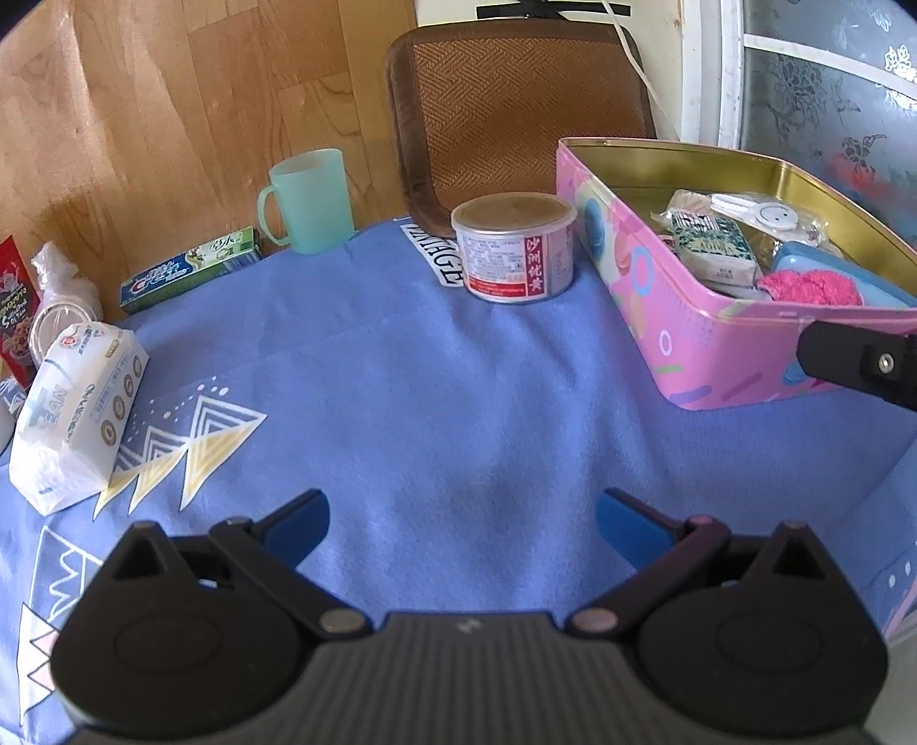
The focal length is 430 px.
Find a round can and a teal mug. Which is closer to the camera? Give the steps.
Round can: pixel (514, 239), depth ~ 24.5 cm
Teal mug: pixel (310, 182), depth ~ 36.0 cm
Compare the depths: 24.5 < 36.0
Answer: round can
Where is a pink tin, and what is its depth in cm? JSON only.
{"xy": [711, 350], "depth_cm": 17.0}
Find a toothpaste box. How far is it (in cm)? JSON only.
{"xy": [236, 249], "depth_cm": 40.6}
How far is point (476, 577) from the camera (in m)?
0.153
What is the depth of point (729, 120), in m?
0.463
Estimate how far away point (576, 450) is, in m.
0.188
